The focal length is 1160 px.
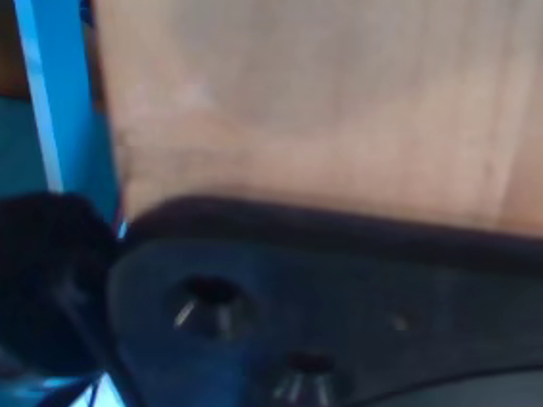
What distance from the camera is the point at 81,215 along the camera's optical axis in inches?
5.81

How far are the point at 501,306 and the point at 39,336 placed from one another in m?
0.056

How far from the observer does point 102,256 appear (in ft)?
0.473

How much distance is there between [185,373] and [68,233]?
0.075ft

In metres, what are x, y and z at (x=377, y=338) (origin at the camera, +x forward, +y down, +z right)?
(0.137, 0.016, 0.012)

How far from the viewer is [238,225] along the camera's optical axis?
130mm

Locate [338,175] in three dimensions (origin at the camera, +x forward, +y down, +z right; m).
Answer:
(0.128, -0.003, 0.007)

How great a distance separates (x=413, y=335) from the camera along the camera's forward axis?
0.446 ft

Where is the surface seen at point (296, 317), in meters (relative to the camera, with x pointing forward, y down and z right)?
(0.137, 0.013, 0.003)

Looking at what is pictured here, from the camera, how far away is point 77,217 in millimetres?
147

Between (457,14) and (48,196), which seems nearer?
(457,14)

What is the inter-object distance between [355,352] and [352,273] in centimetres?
1.4

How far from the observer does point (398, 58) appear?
0.379 ft

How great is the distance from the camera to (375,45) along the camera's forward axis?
115mm

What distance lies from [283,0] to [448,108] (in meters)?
0.020

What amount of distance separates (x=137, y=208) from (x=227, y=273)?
13 millimetres

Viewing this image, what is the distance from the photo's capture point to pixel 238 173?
13.0cm

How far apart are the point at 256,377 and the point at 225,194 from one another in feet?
0.089

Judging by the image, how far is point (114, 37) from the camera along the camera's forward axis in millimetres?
119
